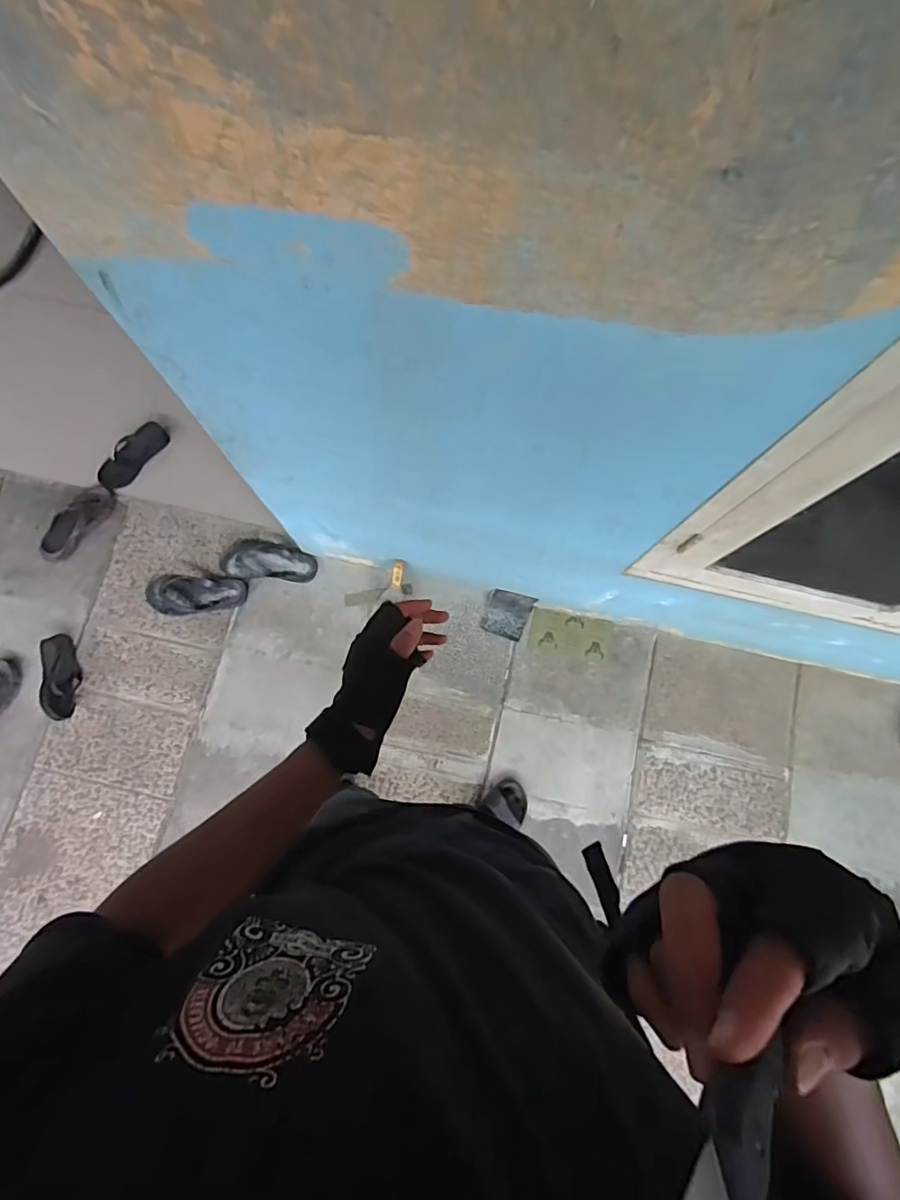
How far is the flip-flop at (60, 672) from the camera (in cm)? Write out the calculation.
Edge pixels: (62, 633), (60, 721)
Real size ≈ 24.3 cm
Size in pixels = √((62 − 60)² + (721 − 633)²) = 88 px
Focal length ≈ 550 px
Distance from the camera = focal length × real size ÷ size in pixels = 550 × 24.3 ÷ 88 = 151.9 cm
